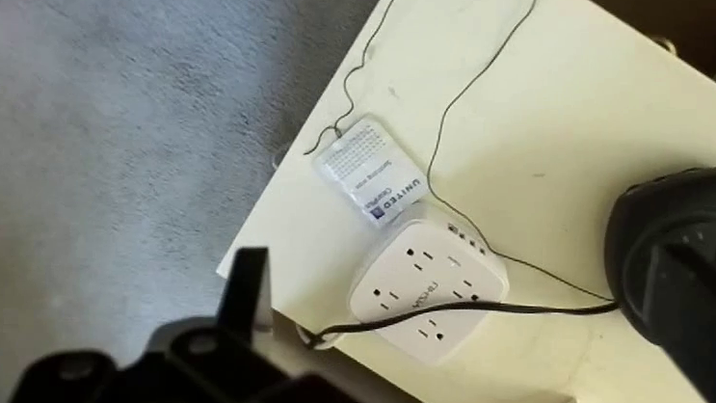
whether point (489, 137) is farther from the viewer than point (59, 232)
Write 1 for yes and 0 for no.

0

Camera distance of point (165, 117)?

1294 millimetres

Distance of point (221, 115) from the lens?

1276 millimetres

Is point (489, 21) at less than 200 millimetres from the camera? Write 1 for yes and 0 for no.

0

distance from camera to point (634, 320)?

547 millimetres

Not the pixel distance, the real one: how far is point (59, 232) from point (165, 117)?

348 millimetres

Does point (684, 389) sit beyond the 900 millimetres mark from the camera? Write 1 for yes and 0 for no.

0

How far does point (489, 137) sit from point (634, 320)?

176 millimetres

